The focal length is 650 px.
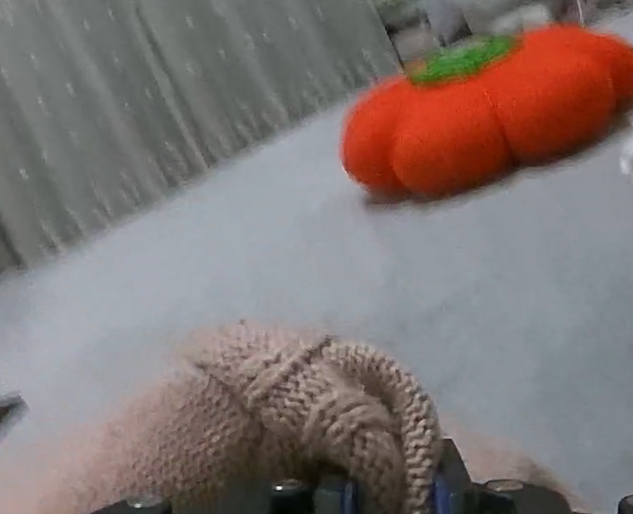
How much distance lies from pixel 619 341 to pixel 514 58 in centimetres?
46.1

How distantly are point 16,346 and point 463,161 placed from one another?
0.792 meters

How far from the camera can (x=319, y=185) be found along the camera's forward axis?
0.975 m

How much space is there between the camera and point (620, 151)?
0.578 m

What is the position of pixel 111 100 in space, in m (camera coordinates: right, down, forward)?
(-0.811, -0.619, 2.409)

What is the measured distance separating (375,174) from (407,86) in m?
0.130

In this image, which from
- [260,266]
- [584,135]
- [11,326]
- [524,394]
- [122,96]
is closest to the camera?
[524,394]

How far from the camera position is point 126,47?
2.380 m

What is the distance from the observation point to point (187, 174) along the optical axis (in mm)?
2550

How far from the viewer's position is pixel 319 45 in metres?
2.583

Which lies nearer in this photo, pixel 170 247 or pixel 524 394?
pixel 524 394

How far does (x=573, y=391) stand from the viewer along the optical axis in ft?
1.057

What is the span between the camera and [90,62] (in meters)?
2.355

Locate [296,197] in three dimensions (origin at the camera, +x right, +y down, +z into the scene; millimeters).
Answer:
(-31, -90, 984)

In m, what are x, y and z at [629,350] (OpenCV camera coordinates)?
(0.173, 0.051, 0.327)

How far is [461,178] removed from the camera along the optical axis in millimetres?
662

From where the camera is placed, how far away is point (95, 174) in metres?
2.447

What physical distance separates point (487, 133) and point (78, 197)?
83.81 inches

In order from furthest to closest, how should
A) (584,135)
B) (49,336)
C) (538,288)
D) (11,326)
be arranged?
(11,326), (49,336), (584,135), (538,288)

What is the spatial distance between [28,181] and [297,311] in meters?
2.134

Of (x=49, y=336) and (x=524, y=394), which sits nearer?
(x=524, y=394)

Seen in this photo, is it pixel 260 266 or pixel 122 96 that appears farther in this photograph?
pixel 122 96

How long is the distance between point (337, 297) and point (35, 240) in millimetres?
2172
